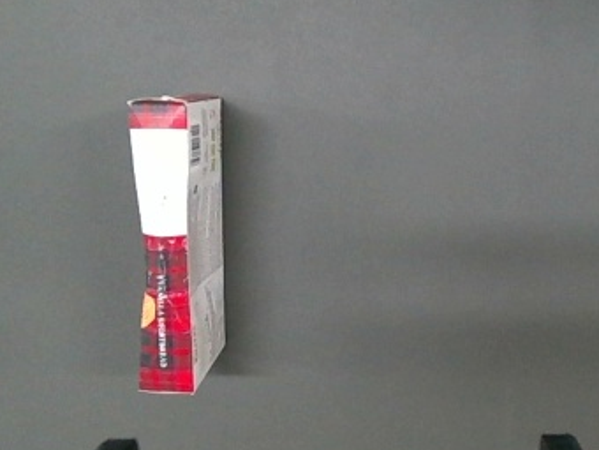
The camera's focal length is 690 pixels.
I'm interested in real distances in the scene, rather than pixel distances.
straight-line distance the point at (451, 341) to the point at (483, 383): 5 cm
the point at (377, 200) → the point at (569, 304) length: 18 cm
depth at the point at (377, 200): 54 cm
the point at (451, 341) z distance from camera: 56 cm
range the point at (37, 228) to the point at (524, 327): 40 cm
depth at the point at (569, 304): 54 cm
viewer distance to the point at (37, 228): 58 cm
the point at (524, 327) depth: 55 cm
